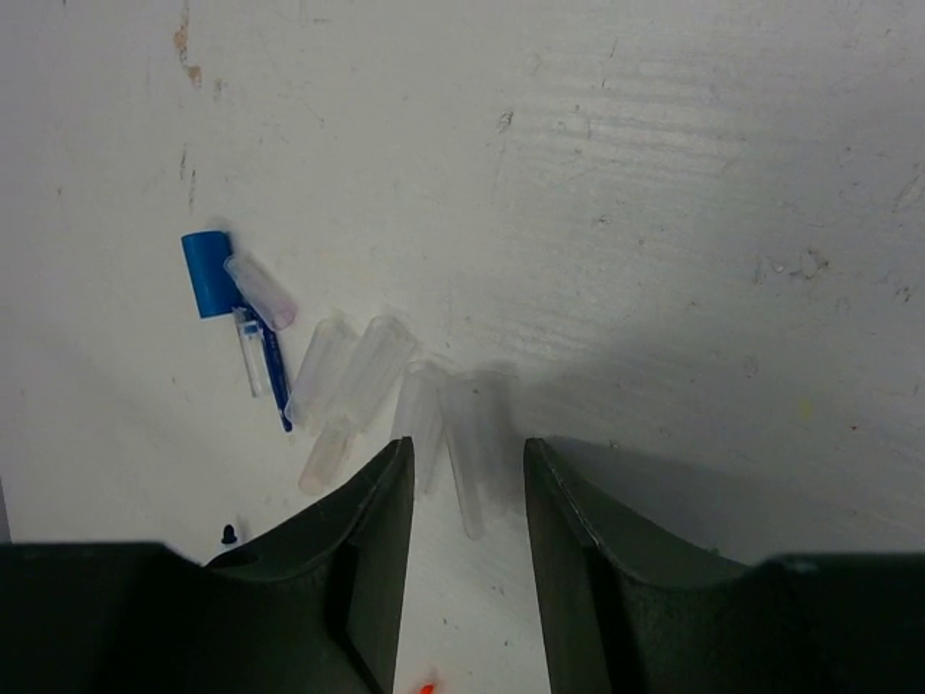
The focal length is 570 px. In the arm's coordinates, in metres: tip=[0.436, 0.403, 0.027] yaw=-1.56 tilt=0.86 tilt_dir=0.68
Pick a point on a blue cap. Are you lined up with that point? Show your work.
Blue cap: pixel (207, 249)
Where the gripper would land if lowered vertically: (491, 413)
Error right in the image ≈ -0.116 m
Error up in the image ≈ 0.041 m
Image right, in the arm's axes = (cos(yaw), sin(yaw)) = (cos(-1.56), sin(-1.56)) = (0.011, -1.000)
Image up, in the arm's axes = (-sin(yaw), cos(yaw)) = (1.000, 0.011)
Move = error right × image right + error up × image up = -0.116 × (0.011, -1.000) + 0.041 × (1.000, 0.011) = (0.040, 0.116) m
Goal = tip + move = (0.436, 0.403) + (0.040, 0.116) = (0.476, 0.519) m
Distance to move = √(0.040² + 0.116²) = 0.123 m
Lined up (within 0.02 m)? 0.123 ≥ 0.02, so no
